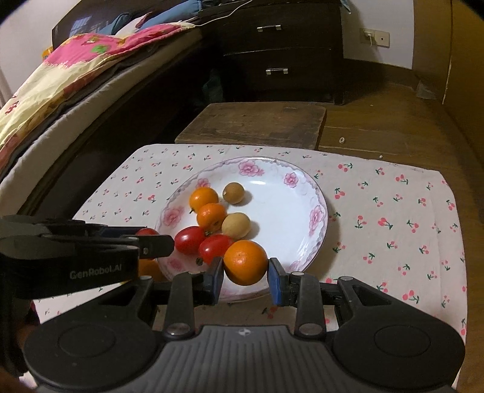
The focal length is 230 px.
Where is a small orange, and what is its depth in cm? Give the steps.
Pixel: (246, 262)
Opposite edges: (229, 247), (261, 278)
Apparent span = sqrt((261 - 229)**2 + (278 - 247)**2) = 45 px
True span ~ 2.8 cm
Distance from the camera = focal length * true span / apparent span = 230 * 2.8 / 45 = 14.3 cm
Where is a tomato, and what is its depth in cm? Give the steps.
Pixel: (189, 239)
Opposite edges: (181, 252), (197, 226)
Apparent span = sqrt((197 - 181)**2 + (252 - 226)**2) = 31 px
True span ~ 3.3 cm
Distance from the camera = focal length * true span / apparent span = 230 * 3.3 / 31 = 24.5 cm
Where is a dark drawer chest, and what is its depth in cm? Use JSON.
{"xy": [281, 51], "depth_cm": 72.7}
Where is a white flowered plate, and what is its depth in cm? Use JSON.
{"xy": [284, 203], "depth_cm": 25.6}
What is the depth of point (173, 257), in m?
0.227
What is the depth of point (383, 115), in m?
0.762
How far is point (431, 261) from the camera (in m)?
0.172
